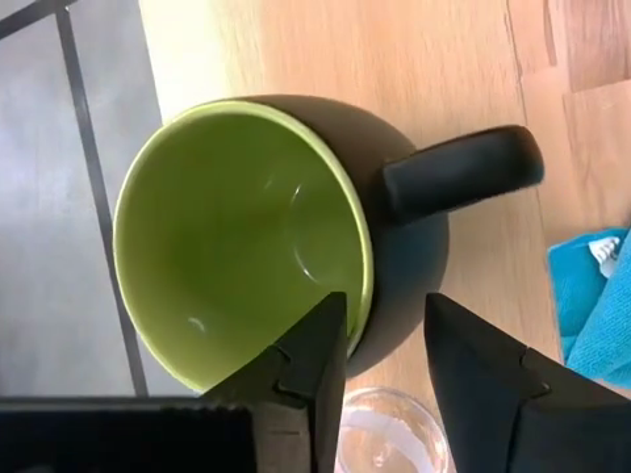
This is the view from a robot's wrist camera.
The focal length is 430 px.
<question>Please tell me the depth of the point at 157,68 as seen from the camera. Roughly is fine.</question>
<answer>26 cm</answer>
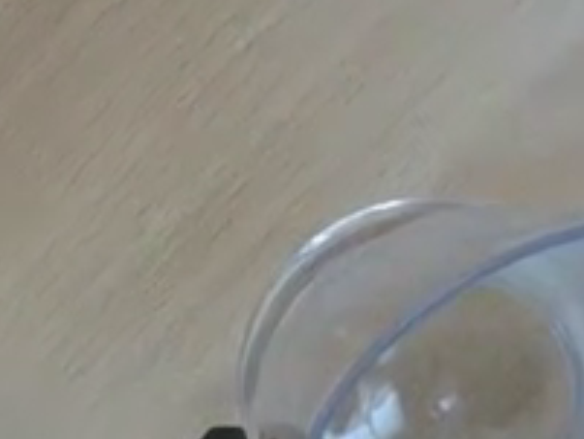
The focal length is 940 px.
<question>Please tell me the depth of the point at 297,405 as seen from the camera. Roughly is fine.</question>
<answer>16 cm</answer>
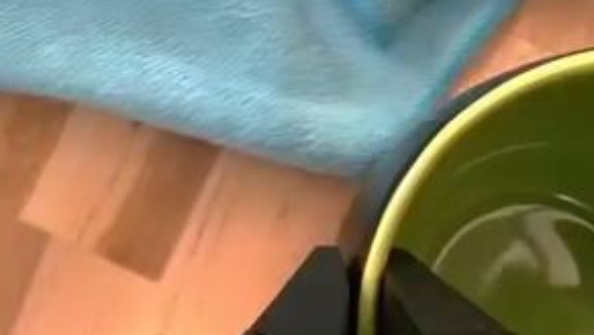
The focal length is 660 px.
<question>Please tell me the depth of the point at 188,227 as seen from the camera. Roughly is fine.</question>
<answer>19 cm</answer>
